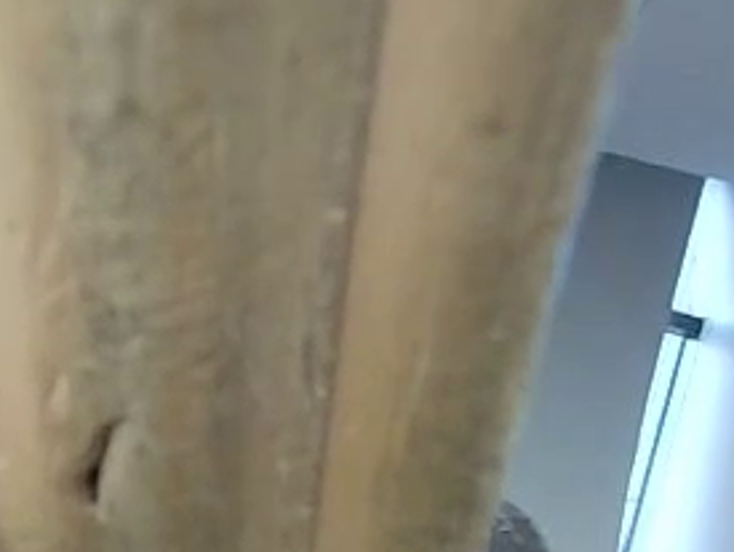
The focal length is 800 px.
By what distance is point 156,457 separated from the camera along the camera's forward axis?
0.051 meters

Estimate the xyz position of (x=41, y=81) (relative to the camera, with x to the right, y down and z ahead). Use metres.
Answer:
(-0.018, -0.011, 0.043)

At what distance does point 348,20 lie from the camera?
0.150ft

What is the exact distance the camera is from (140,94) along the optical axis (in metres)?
0.044

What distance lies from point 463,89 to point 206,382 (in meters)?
0.022

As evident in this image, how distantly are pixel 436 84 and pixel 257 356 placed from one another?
0.061 ft

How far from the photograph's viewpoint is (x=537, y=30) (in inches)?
1.91

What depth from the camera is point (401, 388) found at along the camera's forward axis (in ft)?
0.176

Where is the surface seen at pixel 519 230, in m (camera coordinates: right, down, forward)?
(0.009, -0.002, 0.053)

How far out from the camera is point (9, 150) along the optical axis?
0.146 feet

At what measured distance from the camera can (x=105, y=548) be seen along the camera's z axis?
0.051 meters

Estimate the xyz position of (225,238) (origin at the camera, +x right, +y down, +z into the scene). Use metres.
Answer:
(-0.008, -0.002, 0.048)

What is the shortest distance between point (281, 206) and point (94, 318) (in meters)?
0.013

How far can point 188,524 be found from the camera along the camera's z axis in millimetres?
52

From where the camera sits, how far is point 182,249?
0.048 metres
